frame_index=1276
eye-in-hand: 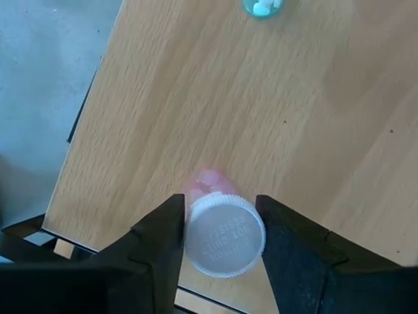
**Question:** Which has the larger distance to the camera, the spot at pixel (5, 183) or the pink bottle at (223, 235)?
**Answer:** the spot at pixel (5, 183)

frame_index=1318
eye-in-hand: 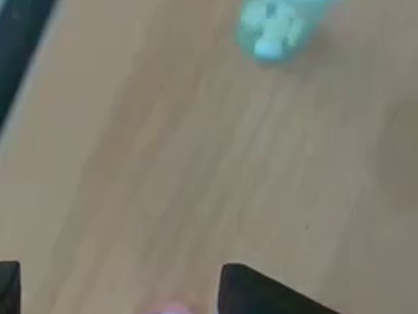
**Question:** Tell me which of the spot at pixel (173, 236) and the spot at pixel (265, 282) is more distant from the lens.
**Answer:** the spot at pixel (173, 236)

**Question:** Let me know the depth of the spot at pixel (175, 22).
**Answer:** 0.192 meters

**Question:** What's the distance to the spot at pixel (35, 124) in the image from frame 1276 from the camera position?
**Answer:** 1.174 meters

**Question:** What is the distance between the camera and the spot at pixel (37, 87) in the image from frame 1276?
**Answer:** 1.164 meters

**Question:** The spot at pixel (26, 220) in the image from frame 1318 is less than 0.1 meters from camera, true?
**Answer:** no

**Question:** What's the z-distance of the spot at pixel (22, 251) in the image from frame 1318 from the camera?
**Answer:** 0.177 meters

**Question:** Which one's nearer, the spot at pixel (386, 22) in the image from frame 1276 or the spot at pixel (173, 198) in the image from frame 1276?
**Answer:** the spot at pixel (173, 198) in the image from frame 1276

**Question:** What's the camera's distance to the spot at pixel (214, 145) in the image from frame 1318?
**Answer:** 0.187 meters

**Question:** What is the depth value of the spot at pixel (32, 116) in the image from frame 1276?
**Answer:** 1.172 meters

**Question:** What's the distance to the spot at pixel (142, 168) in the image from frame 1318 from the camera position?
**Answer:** 0.184 meters

